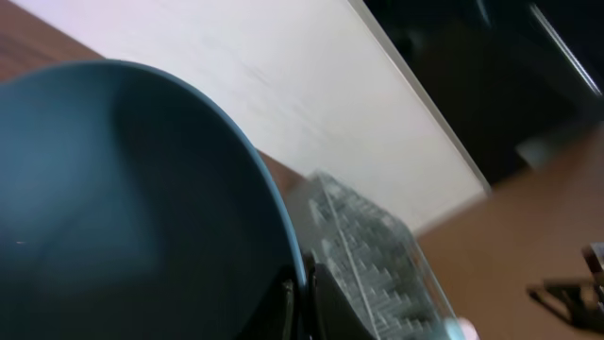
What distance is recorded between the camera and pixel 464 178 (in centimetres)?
105.0

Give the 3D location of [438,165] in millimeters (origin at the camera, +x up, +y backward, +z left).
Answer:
(15, -956, -419)

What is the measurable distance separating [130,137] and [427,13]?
0.66m

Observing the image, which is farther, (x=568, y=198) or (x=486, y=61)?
(x=568, y=198)

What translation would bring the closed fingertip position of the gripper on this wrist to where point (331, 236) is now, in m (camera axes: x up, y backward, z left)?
(-0.091, -0.485, -0.053)

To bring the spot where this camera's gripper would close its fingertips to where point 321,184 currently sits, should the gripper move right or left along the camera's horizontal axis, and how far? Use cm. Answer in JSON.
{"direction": "right", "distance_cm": 3.7}

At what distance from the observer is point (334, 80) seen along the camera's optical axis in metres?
0.65

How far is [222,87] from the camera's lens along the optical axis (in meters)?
0.60

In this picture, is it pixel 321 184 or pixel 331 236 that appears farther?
pixel 321 184

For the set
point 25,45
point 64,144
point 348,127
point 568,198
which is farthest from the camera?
point 568,198

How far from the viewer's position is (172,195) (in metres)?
0.15

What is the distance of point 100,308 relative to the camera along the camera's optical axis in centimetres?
14.9

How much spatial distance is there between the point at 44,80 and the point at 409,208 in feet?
3.59

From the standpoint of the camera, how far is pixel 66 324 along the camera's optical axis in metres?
0.15

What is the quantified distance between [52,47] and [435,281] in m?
0.99

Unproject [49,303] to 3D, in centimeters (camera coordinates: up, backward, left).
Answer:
(-6.5, -14.7, 12.4)

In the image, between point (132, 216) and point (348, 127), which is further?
point (348, 127)

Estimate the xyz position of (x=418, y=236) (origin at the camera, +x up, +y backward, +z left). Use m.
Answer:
(-0.261, -1.210, -0.453)

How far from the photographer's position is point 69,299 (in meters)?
0.15

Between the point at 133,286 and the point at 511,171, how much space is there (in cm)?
125.4

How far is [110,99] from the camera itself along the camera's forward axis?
137mm

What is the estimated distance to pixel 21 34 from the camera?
0.41 m

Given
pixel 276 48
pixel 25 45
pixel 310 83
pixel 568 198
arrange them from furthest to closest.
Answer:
pixel 568 198 > pixel 310 83 > pixel 276 48 > pixel 25 45

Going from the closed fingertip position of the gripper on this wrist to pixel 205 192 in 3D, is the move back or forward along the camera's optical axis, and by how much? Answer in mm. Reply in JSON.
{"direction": "forward", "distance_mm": 47}

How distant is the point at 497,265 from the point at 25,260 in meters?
1.18

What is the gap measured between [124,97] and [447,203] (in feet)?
3.90

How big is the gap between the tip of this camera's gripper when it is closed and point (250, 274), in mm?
42
